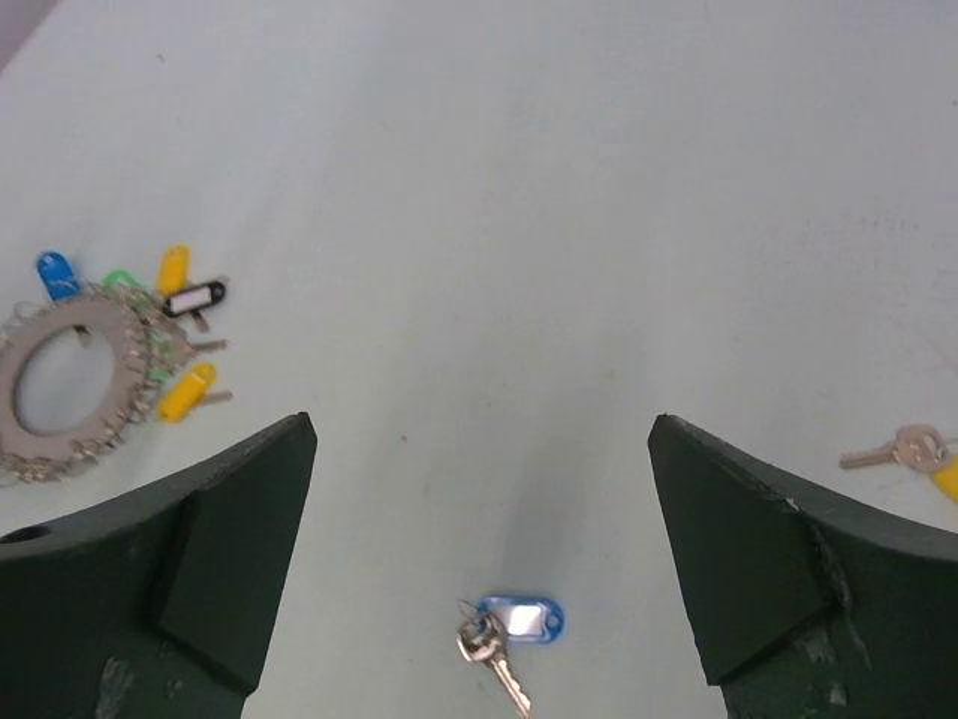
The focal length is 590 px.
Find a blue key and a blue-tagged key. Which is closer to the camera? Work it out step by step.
Blue key: at (62, 283), depth ~ 45.3 cm
Blue-tagged key: at (533, 620), depth ~ 31.2 cm
Compare the depths: 31.2 < 45.3
Answer: blue-tagged key
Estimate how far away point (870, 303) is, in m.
0.347
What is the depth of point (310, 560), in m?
0.348
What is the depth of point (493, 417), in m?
0.363
